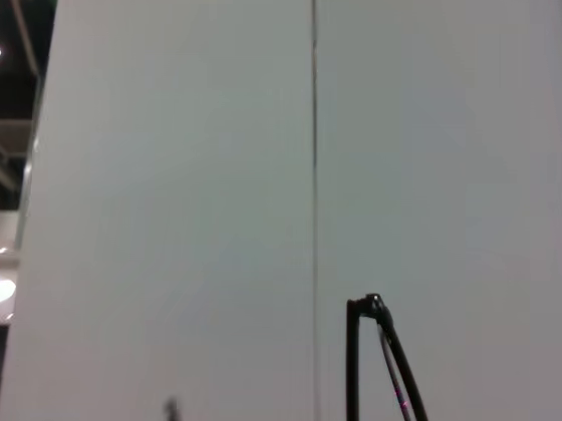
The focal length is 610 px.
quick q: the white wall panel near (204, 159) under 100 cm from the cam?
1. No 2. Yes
2
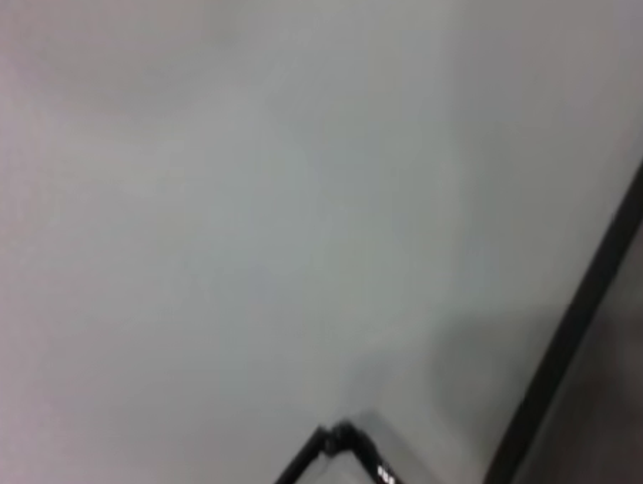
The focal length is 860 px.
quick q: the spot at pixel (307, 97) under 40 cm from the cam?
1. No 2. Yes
2
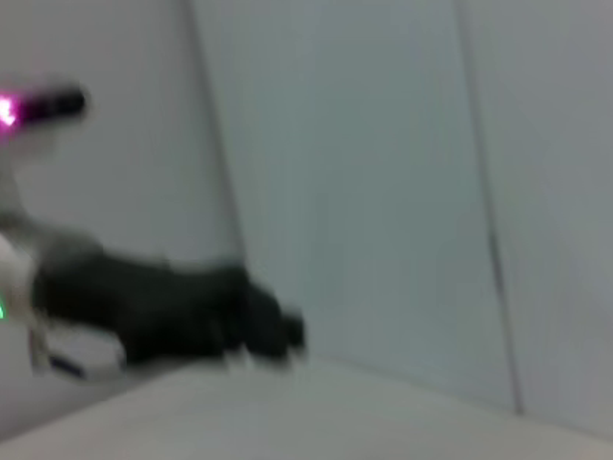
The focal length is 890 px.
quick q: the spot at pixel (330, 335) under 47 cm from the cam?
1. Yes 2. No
2
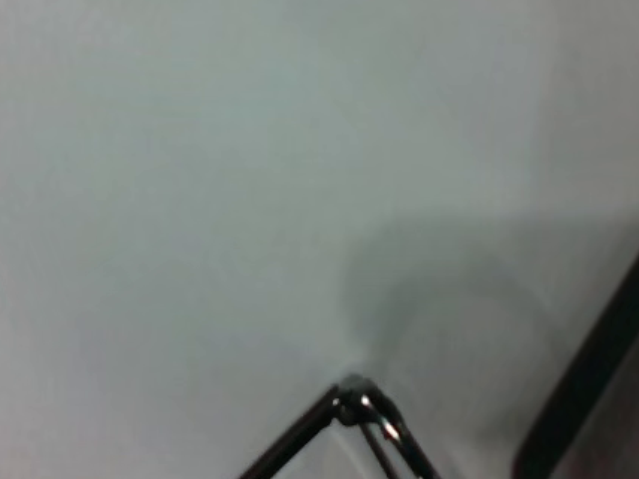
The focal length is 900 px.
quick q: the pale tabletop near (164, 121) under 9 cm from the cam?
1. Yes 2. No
2
